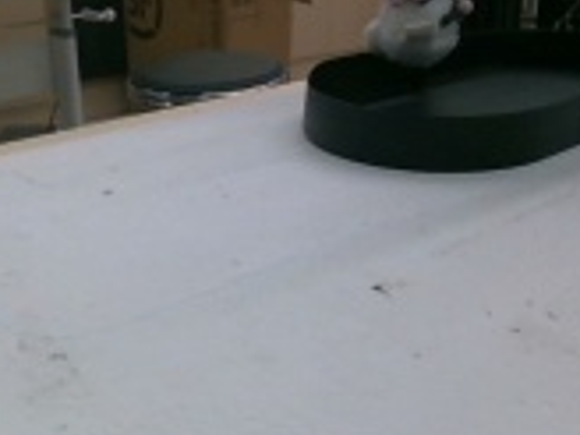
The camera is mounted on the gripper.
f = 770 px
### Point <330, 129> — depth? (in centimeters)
42.2 cm or so.

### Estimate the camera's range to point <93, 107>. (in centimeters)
It's 268.5 cm away.

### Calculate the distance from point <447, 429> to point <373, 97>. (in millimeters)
It comes to 345 mm.

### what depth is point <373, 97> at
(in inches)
Roughly 20.8 in from the viewpoint.

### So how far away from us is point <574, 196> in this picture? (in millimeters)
371 mm.

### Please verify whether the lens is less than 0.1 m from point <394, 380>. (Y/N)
N.

